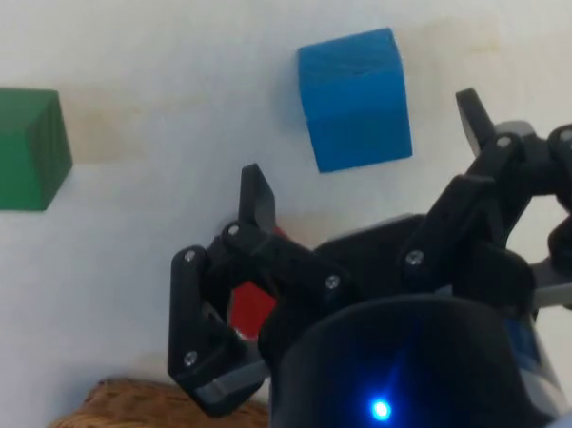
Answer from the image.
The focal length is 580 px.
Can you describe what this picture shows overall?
A black robotic gripper with jointed fingers reaches over a pale surface. A blue block and a green block sit on the surface, and something red is partly hidden behind the gripper. A brown, textured object is partly visible along the bottom edge.
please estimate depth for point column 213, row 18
approx. 11.8 inches
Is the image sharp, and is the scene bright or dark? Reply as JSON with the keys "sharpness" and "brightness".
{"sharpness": "slightly soft", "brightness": "bright"}
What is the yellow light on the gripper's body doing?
The light on the gripper is blue, not yellow, and it is glowing.
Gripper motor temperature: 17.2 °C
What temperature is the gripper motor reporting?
17.2 °C
